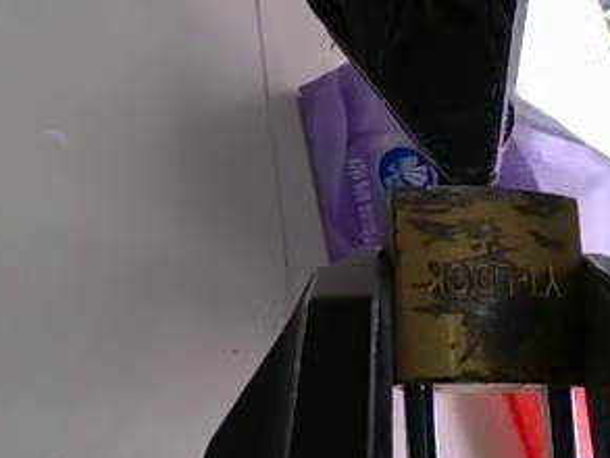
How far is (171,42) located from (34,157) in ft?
0.261

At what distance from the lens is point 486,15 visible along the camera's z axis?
0.101m

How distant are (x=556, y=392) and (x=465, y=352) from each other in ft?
0.041

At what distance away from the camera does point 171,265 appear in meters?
0.233

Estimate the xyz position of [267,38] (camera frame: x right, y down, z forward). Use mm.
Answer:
(-14, -73, 317)

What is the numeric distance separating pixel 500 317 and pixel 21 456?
0.118 meters

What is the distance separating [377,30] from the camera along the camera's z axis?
0.344 feet

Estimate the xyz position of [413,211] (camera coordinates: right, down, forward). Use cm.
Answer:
(1.3, -0.2, 9.9)

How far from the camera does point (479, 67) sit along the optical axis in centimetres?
10.4

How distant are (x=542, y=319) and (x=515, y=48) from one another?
0.113ft

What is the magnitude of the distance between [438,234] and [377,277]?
1.3 centimetres

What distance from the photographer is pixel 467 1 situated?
0.100 metres

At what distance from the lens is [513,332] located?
9.5 cm

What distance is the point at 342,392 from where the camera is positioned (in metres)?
0.069

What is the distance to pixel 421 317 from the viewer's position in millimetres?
96

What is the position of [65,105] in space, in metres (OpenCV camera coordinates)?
(-0.063, -0.033, 0.221)

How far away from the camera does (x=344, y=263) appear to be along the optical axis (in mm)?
95
